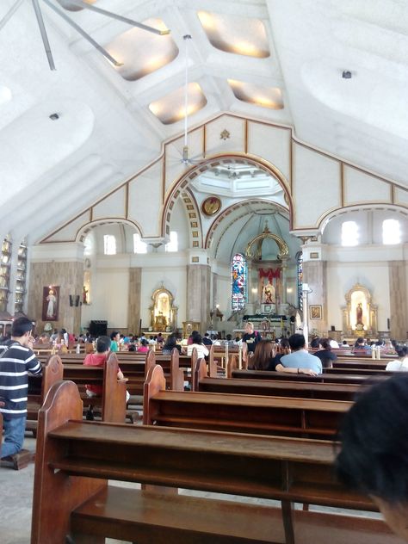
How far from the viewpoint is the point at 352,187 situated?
14875 millimetres

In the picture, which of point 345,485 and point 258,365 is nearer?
point 345,485

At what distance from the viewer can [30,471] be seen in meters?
3.95

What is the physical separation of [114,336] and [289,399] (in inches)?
297

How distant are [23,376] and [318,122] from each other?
38.3ft

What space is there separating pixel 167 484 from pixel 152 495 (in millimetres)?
468

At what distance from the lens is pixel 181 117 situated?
16.2 m

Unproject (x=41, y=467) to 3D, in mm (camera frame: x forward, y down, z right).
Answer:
(2176, 940, -779)

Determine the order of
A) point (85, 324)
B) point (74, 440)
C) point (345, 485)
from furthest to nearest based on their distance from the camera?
point (85, 324) > point (74, 440) > point (345, 485)

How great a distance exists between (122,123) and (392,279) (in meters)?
13.2

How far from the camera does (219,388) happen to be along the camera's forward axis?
4.61m

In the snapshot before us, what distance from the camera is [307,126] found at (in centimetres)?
1397

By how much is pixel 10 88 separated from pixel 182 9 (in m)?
4.46

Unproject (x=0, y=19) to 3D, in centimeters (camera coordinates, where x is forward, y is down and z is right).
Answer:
(890, -496, -400)

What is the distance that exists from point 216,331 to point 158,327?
107 inches

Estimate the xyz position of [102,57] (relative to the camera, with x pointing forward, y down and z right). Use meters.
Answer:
(11.84, -5.61, -2.64)

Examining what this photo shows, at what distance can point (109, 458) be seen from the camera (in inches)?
89.1

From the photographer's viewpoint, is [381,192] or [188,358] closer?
[188,358]

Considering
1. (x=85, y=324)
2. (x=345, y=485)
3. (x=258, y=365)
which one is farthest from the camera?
(x=85, y=324)

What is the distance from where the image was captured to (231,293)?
25.5 m

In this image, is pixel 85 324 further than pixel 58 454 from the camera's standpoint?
Yes

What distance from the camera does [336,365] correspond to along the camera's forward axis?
725 centimetres

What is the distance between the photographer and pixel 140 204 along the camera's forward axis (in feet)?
55.2
